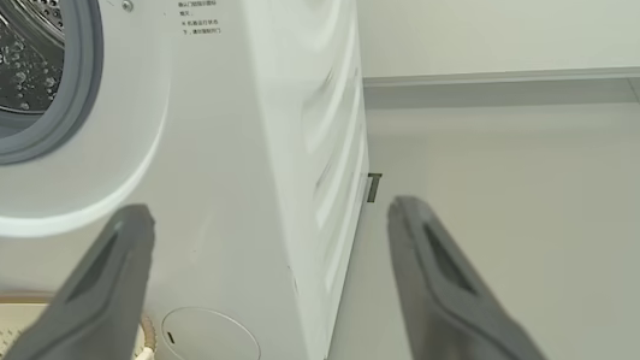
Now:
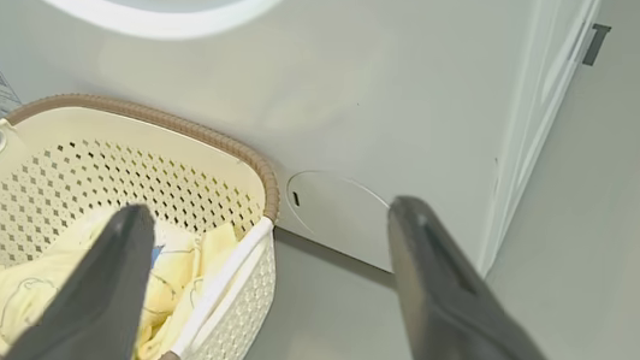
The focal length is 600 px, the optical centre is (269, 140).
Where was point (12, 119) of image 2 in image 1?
out of view
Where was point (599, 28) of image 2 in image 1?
[373, 175]
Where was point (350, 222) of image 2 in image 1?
[215, 345]
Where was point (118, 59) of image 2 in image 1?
[14, 258]
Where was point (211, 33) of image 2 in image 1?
[86, 223]
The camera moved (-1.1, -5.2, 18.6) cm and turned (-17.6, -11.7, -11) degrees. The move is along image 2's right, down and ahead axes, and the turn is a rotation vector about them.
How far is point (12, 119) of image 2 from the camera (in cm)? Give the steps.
Match in image 1: out of view, so can't triangulate
Estimated depth ~ 54.6 cm
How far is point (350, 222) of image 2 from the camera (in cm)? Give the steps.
Match in image 1: (215, 345)
Lens distortion: small
Corrected for the turn = (215, 345) rotated by (17.6, 11.7, 11) degrees = (319, 152)
Shift in y = 152 - 222 = -70 px
Pixels from centre = 152 - 140 = 12 px
Depth = (focal length * move down - pixels from centre * move ahead) / shift = (600 * (-5.2) - 12 * 18.6) / (-70) = (-3120 - 223.2) / (-70) = -3343.2 / (-70) = 47.8 cm
